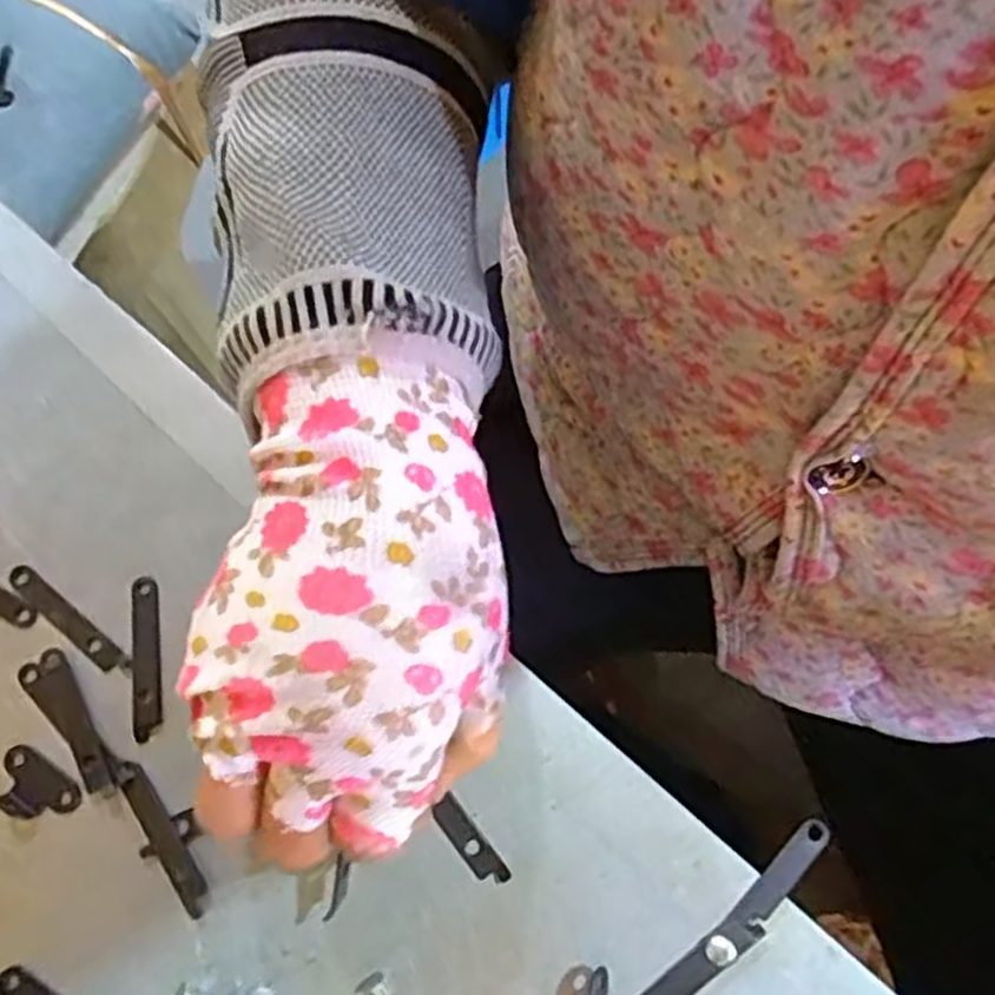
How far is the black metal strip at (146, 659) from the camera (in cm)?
30.6
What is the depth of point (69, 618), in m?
0.310
